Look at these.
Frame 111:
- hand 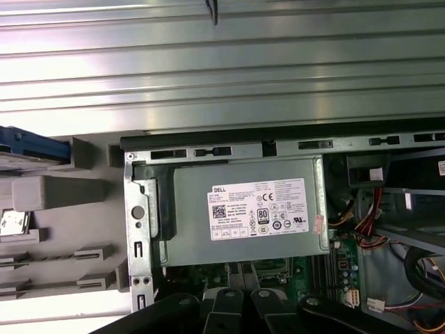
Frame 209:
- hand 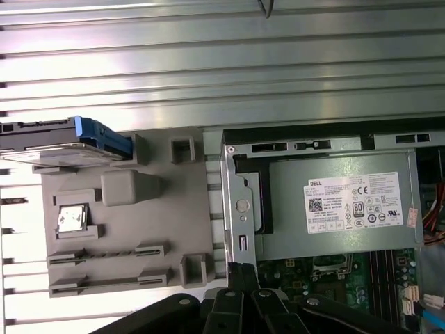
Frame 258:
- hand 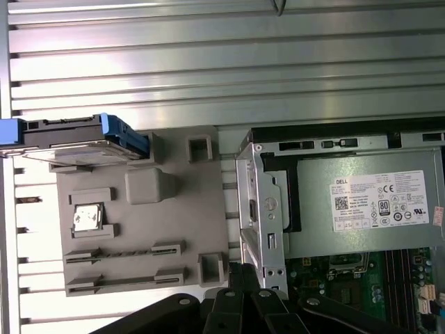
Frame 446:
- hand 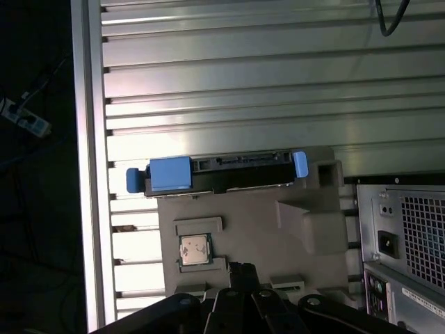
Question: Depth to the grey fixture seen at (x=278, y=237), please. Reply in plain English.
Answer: 328 mm.

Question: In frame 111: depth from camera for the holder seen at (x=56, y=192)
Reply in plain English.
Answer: Around 247 mm.

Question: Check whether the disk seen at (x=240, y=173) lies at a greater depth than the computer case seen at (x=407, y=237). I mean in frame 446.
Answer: No.

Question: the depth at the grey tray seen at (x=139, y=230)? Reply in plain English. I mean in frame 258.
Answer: Maybe 361 mm.

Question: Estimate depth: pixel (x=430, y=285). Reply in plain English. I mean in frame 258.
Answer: The camera is 344 mm from pixel (x=430, y=285).

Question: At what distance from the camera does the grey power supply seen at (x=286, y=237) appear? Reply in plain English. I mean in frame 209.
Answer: Depth: 214 mm.

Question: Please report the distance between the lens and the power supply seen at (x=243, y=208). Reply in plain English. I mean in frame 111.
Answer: Around 216 mm.

